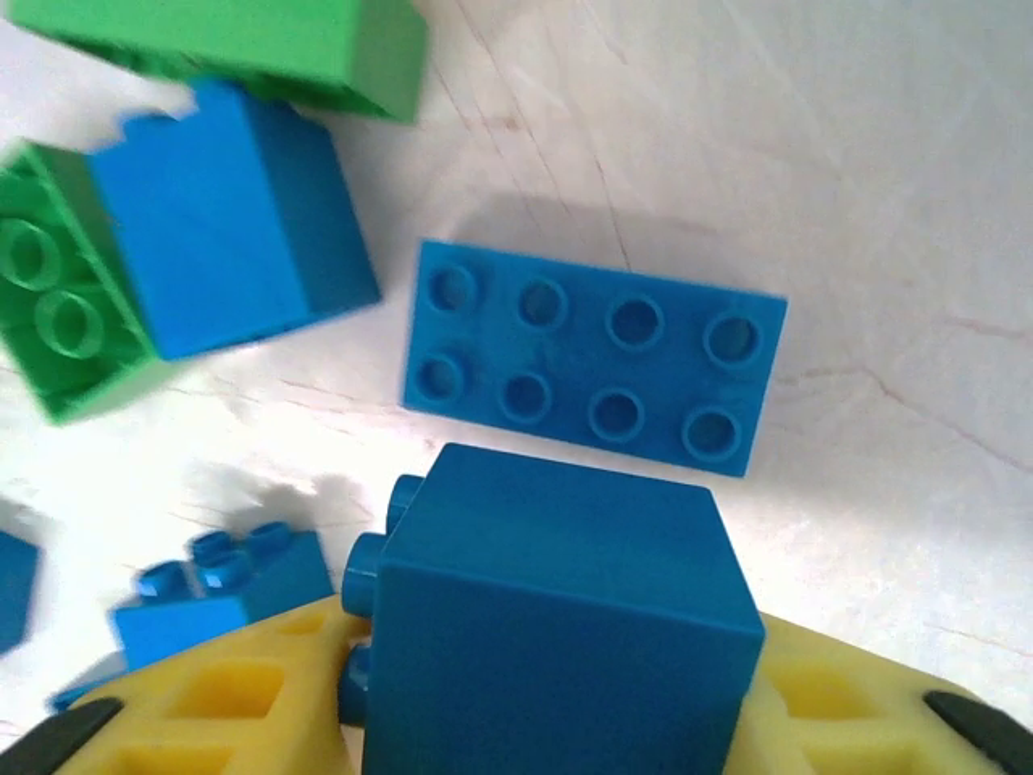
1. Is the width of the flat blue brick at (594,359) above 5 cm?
no
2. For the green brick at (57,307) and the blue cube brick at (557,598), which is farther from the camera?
green brick
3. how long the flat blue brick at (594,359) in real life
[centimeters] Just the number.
6.3
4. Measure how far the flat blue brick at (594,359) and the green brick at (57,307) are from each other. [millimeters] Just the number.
109
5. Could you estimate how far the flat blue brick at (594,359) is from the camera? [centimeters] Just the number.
10.9
